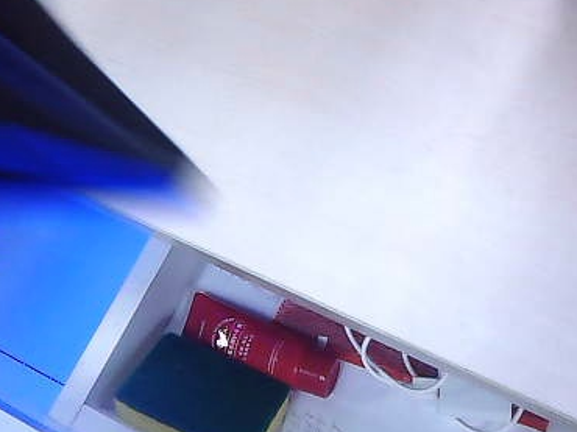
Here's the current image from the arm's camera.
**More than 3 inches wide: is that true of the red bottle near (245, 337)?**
no

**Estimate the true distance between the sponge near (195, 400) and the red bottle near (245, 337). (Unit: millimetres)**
61

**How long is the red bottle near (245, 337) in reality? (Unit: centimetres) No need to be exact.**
12

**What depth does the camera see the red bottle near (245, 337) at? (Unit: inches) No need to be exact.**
20

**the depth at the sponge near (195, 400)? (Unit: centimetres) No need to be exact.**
48

